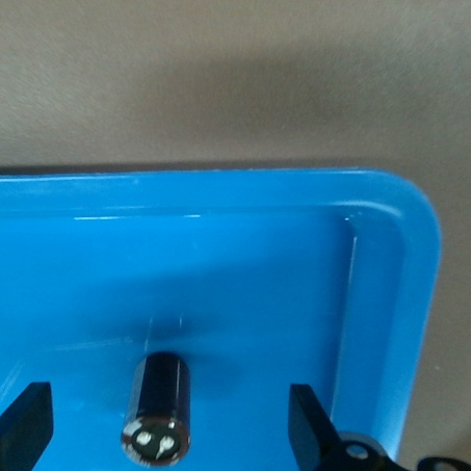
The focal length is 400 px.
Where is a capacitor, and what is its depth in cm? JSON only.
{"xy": [161, 410], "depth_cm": 17.5}
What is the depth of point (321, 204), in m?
0.15
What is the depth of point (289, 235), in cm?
19.0
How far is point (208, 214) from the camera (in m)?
0.19
